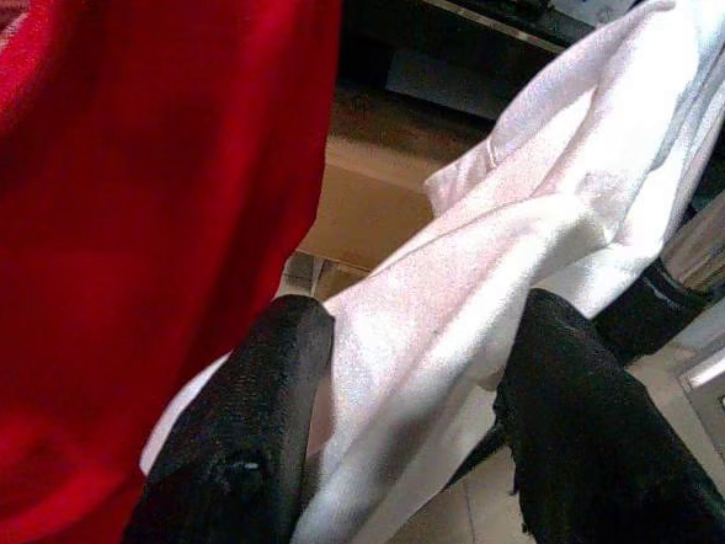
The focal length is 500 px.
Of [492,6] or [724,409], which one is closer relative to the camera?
[492,6]

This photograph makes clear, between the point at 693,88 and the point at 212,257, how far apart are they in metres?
0.226

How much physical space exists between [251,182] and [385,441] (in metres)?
0.209

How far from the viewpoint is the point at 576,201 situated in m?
0.091

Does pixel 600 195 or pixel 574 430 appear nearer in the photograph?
pixel 574 430

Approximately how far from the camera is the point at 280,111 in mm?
254

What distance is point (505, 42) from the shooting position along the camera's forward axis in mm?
569

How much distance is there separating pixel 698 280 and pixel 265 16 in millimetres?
202

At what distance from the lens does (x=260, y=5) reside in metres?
0.217

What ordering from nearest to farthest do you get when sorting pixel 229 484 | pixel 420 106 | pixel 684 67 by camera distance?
pixel 229 484 → pixel 684 67 → pixel 420 106

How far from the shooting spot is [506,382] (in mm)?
81

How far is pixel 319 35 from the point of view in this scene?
0.818 ft

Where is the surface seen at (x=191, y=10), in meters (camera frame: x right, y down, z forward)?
(-0.070, -0.108, 0.202)

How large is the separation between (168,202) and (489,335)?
0.212 metres

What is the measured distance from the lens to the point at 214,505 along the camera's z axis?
0.184 ft

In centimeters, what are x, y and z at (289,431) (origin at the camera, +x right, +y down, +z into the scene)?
(-1.0, 2.1, 6.7)

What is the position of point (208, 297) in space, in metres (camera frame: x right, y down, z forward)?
(-0.087, 0.014, 0.284)

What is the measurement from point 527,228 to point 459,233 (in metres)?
0.013

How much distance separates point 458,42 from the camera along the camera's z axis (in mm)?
566

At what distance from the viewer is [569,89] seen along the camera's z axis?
146mm

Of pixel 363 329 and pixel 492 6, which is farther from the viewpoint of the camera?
pixel 492 6

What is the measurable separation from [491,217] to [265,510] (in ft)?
0.208

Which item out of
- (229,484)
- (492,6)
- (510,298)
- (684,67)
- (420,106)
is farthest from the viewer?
(420,106)
